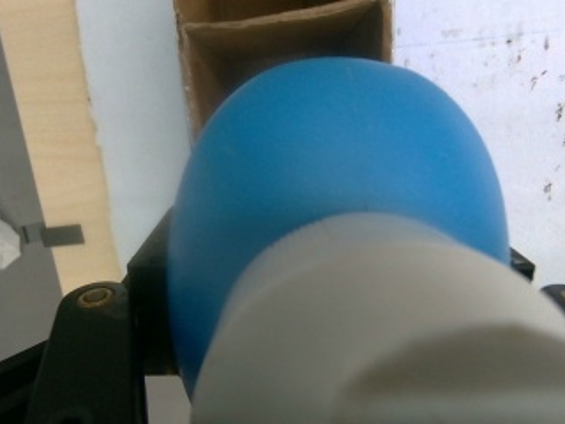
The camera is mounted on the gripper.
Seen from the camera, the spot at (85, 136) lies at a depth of 0.36 metres.
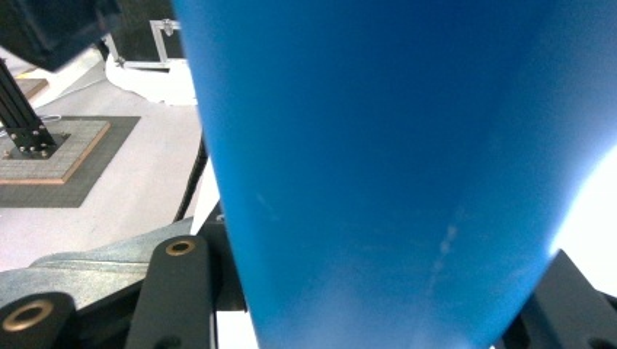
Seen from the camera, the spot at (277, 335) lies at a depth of 0.07 metres.
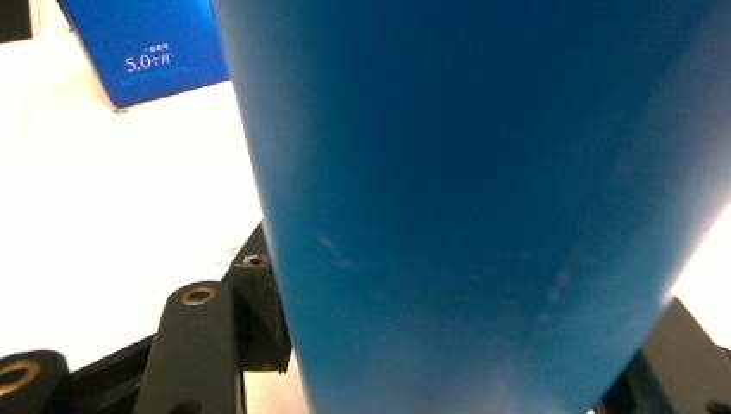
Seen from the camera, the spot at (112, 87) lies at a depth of 0.28 metres.
